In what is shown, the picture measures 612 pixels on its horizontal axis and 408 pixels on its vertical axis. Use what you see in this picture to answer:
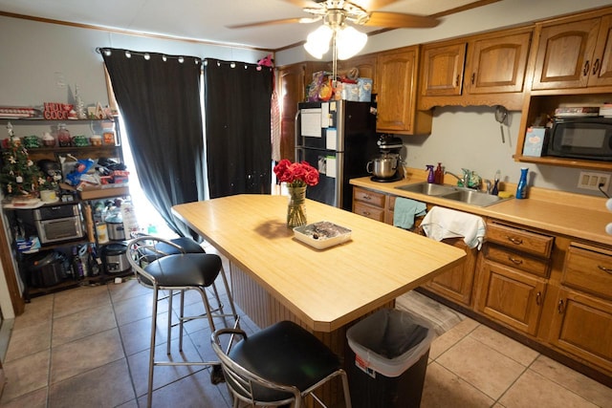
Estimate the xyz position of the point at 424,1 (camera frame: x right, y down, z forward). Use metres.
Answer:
(0.81, -1.39, 2.22)

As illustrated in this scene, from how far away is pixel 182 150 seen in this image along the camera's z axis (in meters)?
3.50

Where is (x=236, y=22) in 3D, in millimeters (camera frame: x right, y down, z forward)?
(-607, -1590, 2828)

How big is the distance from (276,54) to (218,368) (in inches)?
139

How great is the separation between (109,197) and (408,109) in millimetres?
2800

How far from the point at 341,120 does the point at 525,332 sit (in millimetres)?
2176

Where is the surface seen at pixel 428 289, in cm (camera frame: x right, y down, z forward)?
(103, 72, 272)

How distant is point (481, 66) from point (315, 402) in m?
2.50

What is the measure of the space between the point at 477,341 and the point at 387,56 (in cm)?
247

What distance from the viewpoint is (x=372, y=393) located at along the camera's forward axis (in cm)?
140

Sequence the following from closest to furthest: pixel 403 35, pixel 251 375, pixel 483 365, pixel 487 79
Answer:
pixel 251 375 < pixel 483 365 < pixel 487 79 < pixel 403 35

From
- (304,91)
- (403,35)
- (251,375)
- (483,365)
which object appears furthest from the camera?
(304,91)

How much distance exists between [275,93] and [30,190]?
2.70 m

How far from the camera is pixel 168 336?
2.03m

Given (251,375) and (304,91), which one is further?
(304,91)

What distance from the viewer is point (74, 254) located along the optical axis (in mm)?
3014

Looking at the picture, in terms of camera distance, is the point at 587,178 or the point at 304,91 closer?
the point at 587,178

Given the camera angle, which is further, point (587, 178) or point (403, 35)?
point (403, 35)

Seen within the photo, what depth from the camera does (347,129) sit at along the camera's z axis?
3.10 meters

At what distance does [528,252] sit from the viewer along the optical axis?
2027 mm

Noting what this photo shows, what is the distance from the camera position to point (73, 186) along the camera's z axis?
9.23 feet

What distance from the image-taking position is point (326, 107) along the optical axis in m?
3.13

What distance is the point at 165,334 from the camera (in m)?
2.29
